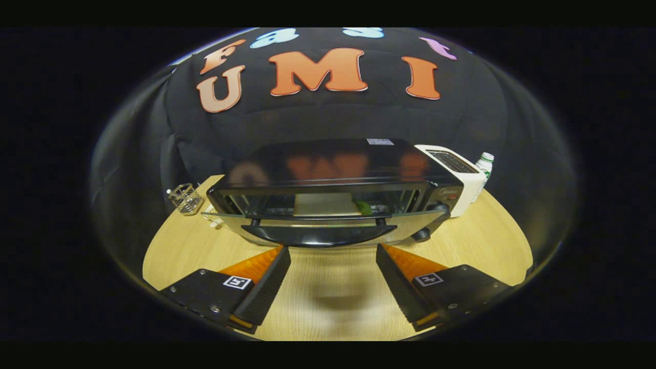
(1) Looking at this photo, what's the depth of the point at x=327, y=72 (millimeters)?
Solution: Depth: 452 mm.
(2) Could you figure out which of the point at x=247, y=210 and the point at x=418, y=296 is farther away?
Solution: The point at x=247, y=210, by depth.
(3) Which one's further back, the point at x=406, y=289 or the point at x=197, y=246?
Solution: The more distant is the point at x=197, y=246.
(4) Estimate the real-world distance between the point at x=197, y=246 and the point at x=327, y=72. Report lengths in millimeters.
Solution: About 755 mm apart.
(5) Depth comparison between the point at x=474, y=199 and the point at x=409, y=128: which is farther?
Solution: Looks like the point at x=409, y=128.
